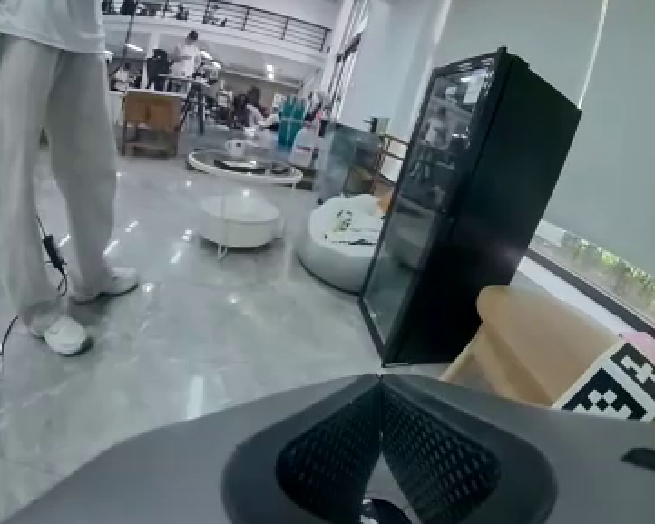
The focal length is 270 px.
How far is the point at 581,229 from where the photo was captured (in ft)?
2.868

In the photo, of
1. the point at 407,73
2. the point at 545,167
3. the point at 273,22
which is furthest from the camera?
the point at 273,22

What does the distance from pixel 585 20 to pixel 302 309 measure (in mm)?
2055

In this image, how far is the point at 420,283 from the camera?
2.576ft

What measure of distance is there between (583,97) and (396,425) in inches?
63.16

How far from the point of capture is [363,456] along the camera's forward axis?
0.307 feet

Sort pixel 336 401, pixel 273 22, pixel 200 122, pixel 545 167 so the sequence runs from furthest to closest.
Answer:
pixel 273 22 → pixel 200 122 → pixel 545 167 → pixel 336 401

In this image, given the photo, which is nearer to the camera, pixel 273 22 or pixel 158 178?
pixel 158 178

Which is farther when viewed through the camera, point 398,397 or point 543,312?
point 543,312

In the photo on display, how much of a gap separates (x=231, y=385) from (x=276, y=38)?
22.496 feet

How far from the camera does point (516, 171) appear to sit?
640mm

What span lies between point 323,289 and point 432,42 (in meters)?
2.622

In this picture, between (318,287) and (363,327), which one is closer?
(363,327)

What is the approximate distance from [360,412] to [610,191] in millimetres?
1350

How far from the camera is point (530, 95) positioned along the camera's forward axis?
53.4cm

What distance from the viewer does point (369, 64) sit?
10.700ft

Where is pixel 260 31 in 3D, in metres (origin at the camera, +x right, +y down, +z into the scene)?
(-1.671, -4.981, 4.939)

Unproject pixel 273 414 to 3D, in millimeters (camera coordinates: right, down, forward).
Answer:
(-18, 48, 82)

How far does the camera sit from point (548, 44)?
0.964 meters

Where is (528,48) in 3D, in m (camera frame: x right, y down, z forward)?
(1.167, -1.309, 1.100)

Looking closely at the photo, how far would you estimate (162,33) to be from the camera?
415.7 cm

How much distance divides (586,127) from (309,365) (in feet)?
5.076

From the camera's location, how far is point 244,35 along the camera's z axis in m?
4.924
